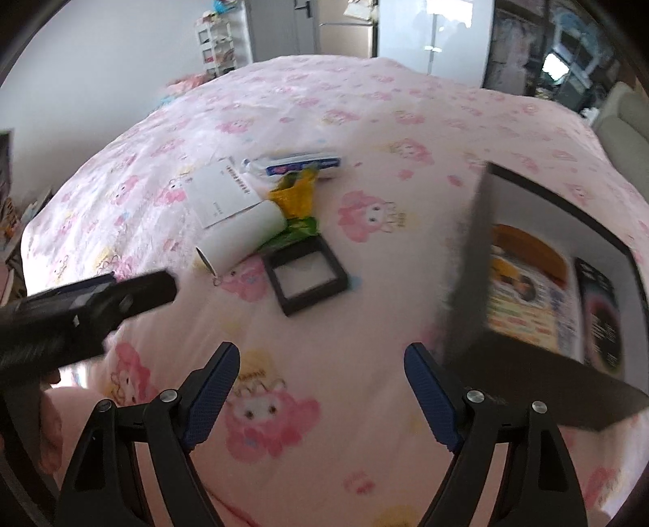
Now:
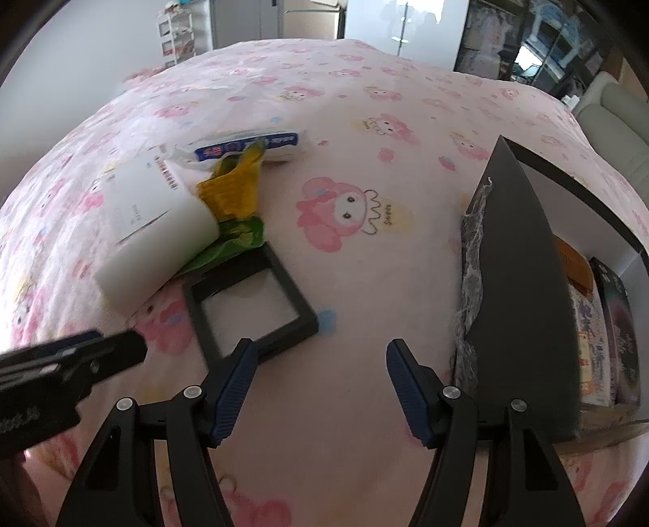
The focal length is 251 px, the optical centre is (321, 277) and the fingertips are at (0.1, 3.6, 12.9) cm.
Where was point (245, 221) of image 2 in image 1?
[304, 219]
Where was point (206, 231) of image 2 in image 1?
[277, 224]
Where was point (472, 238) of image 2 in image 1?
[463, 237]
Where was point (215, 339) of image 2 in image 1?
[283, 291]
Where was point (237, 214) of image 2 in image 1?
[298, 215]
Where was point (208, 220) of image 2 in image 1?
[278, 218]
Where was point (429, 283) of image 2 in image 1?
[426, 266]
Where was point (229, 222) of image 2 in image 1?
[293, 219]
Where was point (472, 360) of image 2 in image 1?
[449, 314]
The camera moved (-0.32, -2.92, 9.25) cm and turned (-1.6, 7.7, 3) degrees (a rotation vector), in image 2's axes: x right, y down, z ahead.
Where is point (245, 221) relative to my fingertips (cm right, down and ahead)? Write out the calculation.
Match in image 1: (304, 219)
Lens distortion: too large to triangulate
Depth by eye ≈ 18.2 cm
Right of the camera ≈ -5.8 cm
Down from the camera ≈ -4.3 cm
From the fingertips = (right, down, depth) - fingertips = (-5.8, -4.3, 18.2) - (0.1, 3.6, 12.9) = (-5.9, -7.9, 5.3) cm
Between the fingers? no
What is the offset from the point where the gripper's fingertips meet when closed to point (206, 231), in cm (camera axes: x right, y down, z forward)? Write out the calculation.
Match in image 1: (277, 224)
Lens distortion: too large to triangulate
Depth by eye ≈ 16.7 cm
Right of the camera ≈ -8.4 cm
Down from the camera ≈ -3.4 cm
From the fingertips = (right, down, depth) - fingertips = (-8.4, -3.4, 16.7) - (0.1, 3.6, 12.9) = (-8.5, -7.0, 3.8) cm
Between the fingers? no
